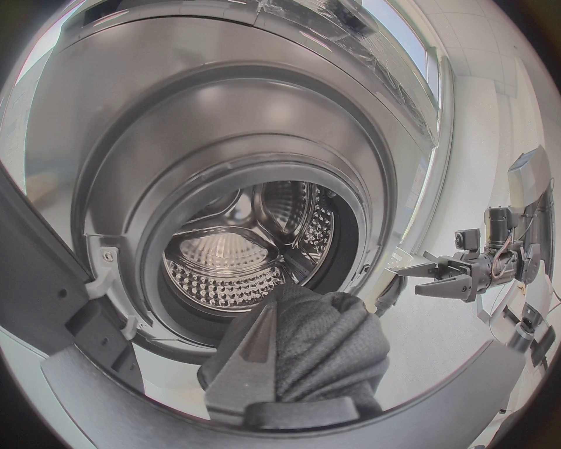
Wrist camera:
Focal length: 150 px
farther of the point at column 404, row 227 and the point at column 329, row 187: point at column 404, row 227
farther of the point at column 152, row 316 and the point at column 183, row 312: point at column 183, row 312
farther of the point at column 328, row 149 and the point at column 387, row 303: point at column 387, row 303
